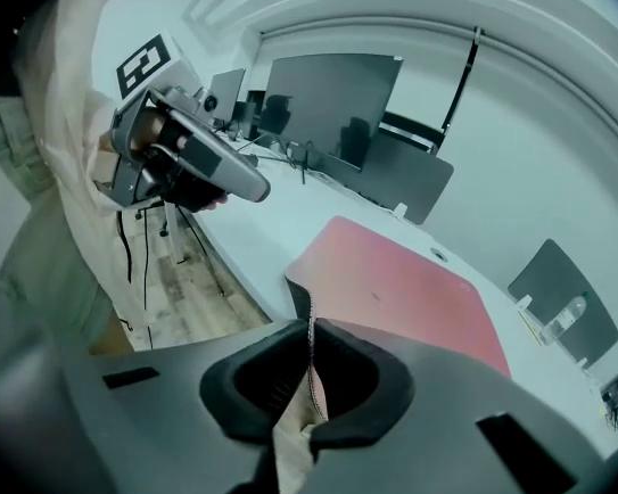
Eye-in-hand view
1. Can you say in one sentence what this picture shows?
A gripper holds the edge of a pink mat on a white desk, while a second hand-held gripper with a black-and-white marker is seen at the upper left.
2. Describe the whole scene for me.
A wide-angle view looks past a grey gripper with black fingers pinching the edge of a pink mat on a long white desk. Another gripper device with a square black-and-white marker is at the upper left, next to a person in light-coloured clothing. Dark monitors, grey panels and a clear plastic bottle are further along the desk, against a pale wall.
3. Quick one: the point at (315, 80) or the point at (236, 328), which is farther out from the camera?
the point at (236, 328)
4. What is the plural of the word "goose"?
Geese
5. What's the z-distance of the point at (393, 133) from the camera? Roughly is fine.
0.71 m
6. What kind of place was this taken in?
It looks like an office or workroom with a long white desk.
